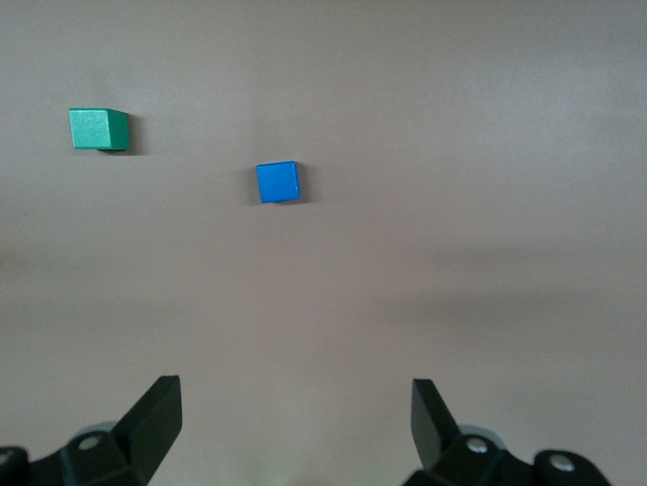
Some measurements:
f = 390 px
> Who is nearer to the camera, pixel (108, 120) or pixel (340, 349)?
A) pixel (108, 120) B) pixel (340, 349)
A)
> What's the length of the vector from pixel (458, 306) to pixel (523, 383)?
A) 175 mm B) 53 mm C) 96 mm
A)
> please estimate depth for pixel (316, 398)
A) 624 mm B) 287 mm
A)
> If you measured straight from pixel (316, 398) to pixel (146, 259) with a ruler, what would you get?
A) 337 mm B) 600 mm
A)
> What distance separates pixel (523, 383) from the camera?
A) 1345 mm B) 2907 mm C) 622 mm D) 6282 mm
C)
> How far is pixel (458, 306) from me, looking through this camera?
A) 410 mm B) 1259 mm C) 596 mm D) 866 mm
C)
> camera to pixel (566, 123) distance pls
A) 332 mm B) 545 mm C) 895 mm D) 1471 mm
B)
